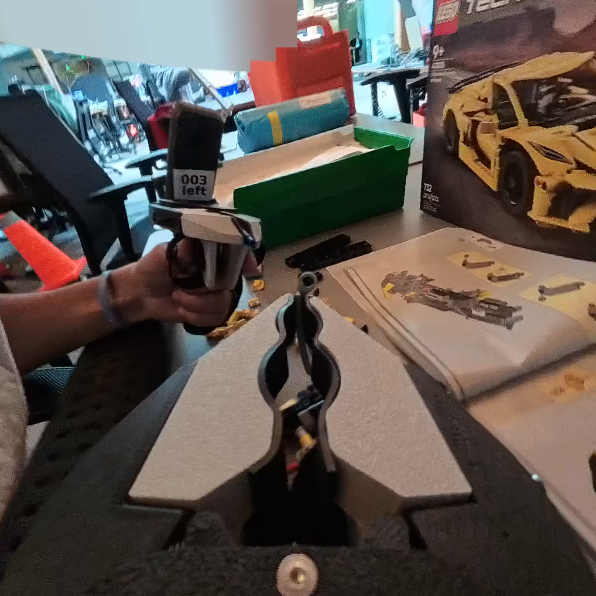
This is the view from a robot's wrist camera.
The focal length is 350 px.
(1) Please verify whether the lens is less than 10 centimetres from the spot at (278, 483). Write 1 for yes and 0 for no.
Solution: 0
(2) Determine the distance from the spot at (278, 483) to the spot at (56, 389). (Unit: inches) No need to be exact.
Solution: Around 13 inches.
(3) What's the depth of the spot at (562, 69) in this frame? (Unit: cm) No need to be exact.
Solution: Around 33 centimetres.
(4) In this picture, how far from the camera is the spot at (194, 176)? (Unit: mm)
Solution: Around 352 millimetres.
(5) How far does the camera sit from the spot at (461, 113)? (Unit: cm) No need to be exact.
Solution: Around 45 centimetres.
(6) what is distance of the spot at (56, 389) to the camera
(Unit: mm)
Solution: Around 406 millimetres.
